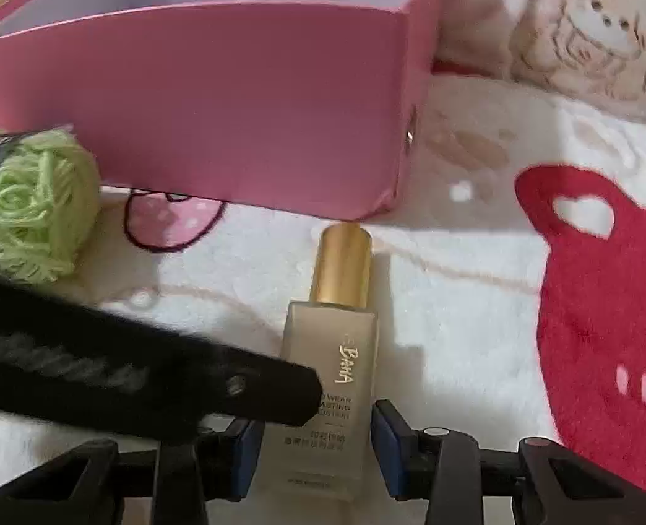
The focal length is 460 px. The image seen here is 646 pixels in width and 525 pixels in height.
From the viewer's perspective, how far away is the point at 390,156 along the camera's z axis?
0.605 feet

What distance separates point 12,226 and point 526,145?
0.28 metres

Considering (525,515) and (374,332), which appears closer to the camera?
(525,515)

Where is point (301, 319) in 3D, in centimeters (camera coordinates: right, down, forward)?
(-0.7, 1.9, 15.3)

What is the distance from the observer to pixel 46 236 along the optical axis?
17.6cm

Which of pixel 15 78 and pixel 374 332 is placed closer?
pixel 374 332

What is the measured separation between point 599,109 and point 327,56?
0.25 metres

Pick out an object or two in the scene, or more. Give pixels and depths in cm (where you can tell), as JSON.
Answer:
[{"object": "pink box", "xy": [222, 86], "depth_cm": 17.7}, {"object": "blanket", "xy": [476, 278], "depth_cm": 19.6}, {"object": "foundation bottle", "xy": [330, 377]}]

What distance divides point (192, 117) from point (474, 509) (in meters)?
0.19

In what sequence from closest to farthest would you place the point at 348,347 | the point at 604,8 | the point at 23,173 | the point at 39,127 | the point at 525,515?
1. the point at 525,515
2. the point at 348,347
3. the point at 23,173
4. the point at 39,127
5. the point at 604,8

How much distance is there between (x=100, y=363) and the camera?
0.202 ft

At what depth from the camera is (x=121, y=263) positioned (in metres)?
0.21

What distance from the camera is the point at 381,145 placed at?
18.0 centimetres

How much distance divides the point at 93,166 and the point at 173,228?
5.2 cm

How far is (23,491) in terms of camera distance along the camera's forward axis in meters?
0.06

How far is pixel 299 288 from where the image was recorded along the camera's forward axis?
20.0 cm

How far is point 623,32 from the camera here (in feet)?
0.83

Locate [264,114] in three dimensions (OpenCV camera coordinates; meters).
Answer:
(-0.024, -0.062, 0.184)
